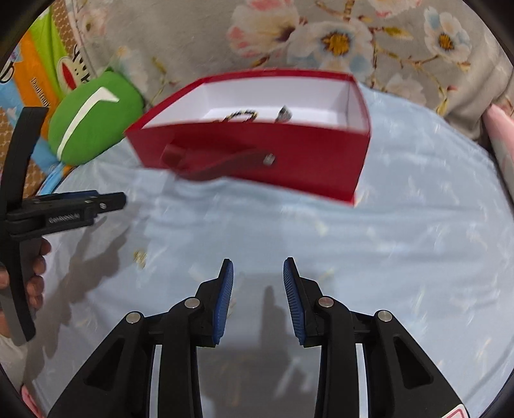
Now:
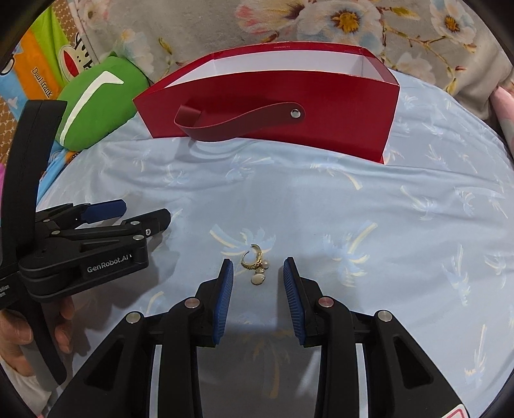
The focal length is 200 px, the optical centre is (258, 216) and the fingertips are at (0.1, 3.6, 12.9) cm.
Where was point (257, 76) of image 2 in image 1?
[234, 125]
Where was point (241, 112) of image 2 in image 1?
[221, 157]
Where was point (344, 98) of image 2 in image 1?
[316, 147]
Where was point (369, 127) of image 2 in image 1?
[340, 172]
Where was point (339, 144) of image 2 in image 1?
[312, 186]
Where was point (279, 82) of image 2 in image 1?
[256, 132]
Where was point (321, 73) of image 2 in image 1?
[293, 124]
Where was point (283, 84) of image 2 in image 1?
[259, 134]
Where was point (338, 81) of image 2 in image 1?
[311, 131]
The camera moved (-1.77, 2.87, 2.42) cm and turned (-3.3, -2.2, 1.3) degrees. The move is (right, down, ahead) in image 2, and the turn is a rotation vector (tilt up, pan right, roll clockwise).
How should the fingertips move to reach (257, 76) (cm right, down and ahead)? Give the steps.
Match in image 1: (234, 125)
Lens distortion: too large to triangulate
Estimated depth ~ 15.1 cm
Right of the camera ~ -0.1 cm
Down from the camera ~ -12.9 cm
From the fingertips = (right, down, depth) - fingertips = (-0.1, -12.9, 15.1) - (0.1, 3.6, 12.9) = (-0.2, -16.5, 2.2) cm
Would closing now pinch that exact spot? no
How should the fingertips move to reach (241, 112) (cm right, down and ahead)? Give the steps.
Match in image 1: (221, 157)
Lens distortion: too large to triangulate
Estimated depth ~ 19.3 cm
Right of the camera ~ -1.7 cm
Down from the camera ~ -11.1 cm
From the fingertips = (right, down, depth) - fingertips = (-1.7, -11.1, 19.3) - (0.1, 3.6, 12.9) = (-1.8, -14.7, 6.4) cm
Would closing now pinch that exact spot? no
